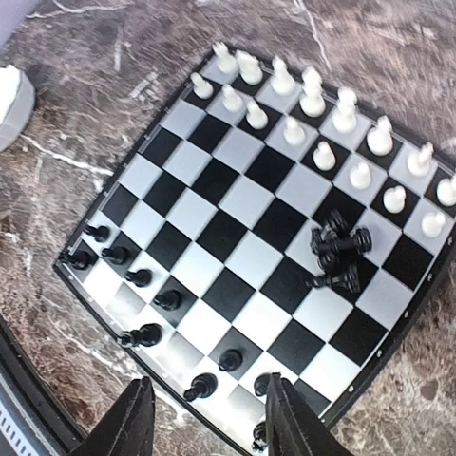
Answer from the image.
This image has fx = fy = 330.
Q: Fingertips: closer than 10 cm to the board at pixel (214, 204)?
A: No
Q: Tell me whether the jaws would still fall short of the small black pawn at pixel (203, 385) once pushed 20 cm along their axis.
A: No
